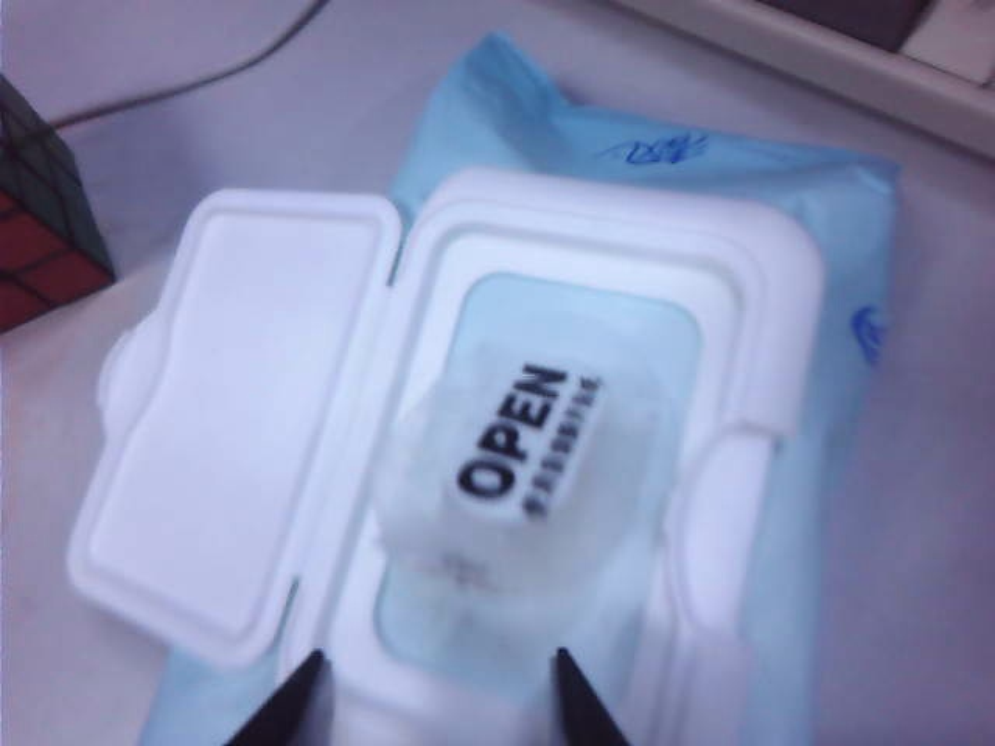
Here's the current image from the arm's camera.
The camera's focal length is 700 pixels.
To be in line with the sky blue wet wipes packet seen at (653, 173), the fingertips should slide 4.2 cm to the right.
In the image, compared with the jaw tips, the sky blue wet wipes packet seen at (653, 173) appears higher.
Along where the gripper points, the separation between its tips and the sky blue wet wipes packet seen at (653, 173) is 11.0 cm.
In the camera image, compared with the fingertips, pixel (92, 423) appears higher.
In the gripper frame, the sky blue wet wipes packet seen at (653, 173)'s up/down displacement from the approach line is 3.3 cm up.
